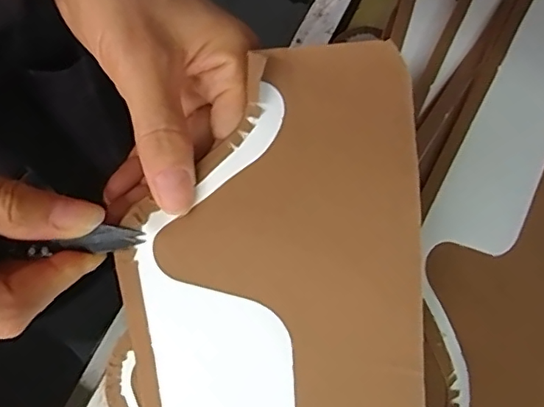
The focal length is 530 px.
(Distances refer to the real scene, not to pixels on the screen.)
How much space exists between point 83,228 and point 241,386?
0.324 feet

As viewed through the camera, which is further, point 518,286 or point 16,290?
point 518,286

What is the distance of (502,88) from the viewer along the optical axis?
12.42 inches

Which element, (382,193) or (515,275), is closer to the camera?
(382,193)

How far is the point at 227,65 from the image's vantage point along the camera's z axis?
0.21m

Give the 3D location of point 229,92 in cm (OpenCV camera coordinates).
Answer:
(-1.7, -4.5, 21.4)

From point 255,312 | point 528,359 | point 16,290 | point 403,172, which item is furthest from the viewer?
point 528,359

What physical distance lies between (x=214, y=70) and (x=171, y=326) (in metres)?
0.11

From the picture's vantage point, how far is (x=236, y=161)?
214 millimetres

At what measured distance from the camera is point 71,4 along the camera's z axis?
20.8cm

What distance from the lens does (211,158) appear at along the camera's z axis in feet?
0.71

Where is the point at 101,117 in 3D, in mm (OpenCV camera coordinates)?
(-125, -65, 398)

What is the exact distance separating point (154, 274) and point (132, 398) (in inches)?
4.54

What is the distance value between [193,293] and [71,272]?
4.8 cm

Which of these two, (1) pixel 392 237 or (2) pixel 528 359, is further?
(2) pixel 528 359

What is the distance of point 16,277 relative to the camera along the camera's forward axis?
0.621 ft

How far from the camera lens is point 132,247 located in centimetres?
21.7

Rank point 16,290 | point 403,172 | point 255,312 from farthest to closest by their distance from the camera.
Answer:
point 255,312 > point 403,172 > point 16,290

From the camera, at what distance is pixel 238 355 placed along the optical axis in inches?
9.36

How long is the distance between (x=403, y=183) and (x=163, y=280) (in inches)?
4.13

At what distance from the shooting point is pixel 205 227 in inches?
8.55

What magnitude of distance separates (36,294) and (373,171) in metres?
0.13

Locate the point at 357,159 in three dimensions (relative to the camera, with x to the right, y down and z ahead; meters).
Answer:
(0.034, -0.018, 0.209)
